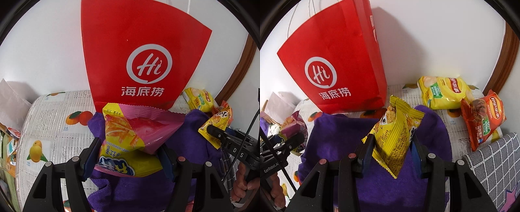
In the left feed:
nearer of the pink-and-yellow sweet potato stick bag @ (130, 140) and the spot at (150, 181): the pink-and-yellow sweet potato stick bag @ (130, 140)
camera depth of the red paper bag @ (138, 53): 136 millimeters
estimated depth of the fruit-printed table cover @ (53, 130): 216 millimeters
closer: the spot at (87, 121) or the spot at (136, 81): the spot at (136, 81)
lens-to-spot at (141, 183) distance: 170 millimeters
